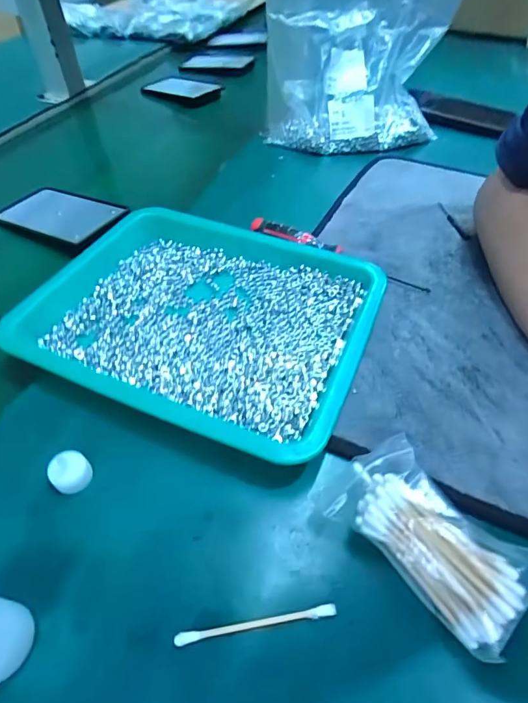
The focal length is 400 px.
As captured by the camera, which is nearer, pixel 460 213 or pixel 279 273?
pixel 279 273

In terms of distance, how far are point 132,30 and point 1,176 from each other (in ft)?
1.600

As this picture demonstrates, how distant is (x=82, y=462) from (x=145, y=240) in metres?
0.198

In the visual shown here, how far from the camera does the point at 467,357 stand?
0.902 ft

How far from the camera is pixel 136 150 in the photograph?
1.790 ft

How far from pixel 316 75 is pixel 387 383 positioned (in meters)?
0.380

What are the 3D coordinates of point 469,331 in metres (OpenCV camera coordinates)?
(0.149, -0.015, 0.291)

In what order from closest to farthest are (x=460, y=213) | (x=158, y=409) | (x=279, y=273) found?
(x=158, y=409) → (x=279, y=273) → (x=460, y=213)

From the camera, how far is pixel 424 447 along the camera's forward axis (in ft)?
0.737

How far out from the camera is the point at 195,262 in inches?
12.72

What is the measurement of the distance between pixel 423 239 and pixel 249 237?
16.1 centimetres

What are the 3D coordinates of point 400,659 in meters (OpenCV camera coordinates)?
(0.059, 0.134, 0.170)

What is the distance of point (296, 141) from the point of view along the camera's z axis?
18.45 inches

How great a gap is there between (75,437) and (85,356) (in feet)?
0.183

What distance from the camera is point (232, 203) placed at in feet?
1.747

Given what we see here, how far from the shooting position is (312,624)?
0.174m

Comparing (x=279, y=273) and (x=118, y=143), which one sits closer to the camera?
(x=279, y=273)

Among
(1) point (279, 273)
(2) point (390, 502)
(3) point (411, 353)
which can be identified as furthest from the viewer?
(1) point (279, 273)

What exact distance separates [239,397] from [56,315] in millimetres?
149

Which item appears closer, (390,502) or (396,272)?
(390,502)

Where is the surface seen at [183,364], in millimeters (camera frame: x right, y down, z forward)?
(-51, 9, 251)

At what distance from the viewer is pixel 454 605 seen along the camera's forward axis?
0.169 m

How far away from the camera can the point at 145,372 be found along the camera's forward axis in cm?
24.5
